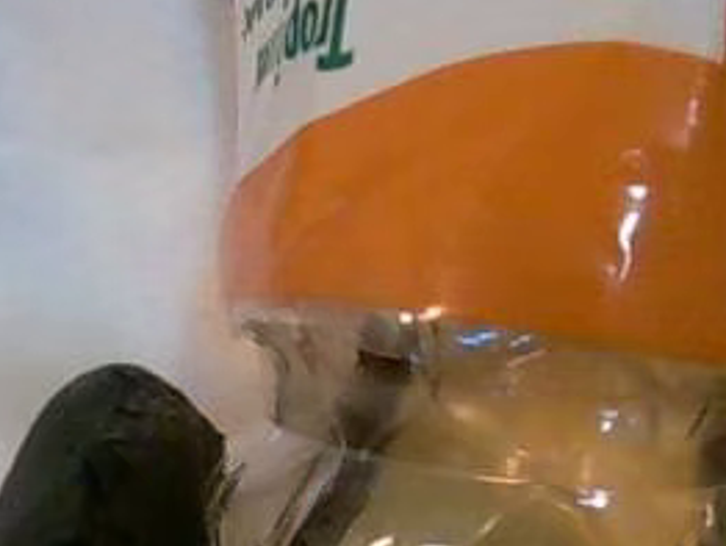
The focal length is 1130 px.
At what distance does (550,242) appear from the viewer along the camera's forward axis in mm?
68

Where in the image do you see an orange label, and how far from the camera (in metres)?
(516, 103), 0.070 metres

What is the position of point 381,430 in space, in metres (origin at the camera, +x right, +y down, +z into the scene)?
(0.001, 0.011, 0.076)

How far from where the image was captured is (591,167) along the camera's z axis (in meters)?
0.069

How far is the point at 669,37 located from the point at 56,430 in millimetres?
54

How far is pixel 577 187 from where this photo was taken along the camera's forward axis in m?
0.068

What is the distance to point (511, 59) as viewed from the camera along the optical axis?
71 millimetres

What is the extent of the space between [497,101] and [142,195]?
5.7 cm

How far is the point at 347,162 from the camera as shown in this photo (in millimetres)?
74

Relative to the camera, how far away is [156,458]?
85 mm

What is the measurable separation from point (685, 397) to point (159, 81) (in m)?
0.069

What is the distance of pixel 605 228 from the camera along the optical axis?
0.068 metres

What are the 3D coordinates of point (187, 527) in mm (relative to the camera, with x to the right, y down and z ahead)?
(-13, 20, 85)

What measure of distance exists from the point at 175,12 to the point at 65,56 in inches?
0.52

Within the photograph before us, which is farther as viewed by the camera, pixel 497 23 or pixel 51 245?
pixel 51 245

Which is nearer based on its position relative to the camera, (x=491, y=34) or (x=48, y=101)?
(x=491, y=34)

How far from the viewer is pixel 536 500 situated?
0.240 ft
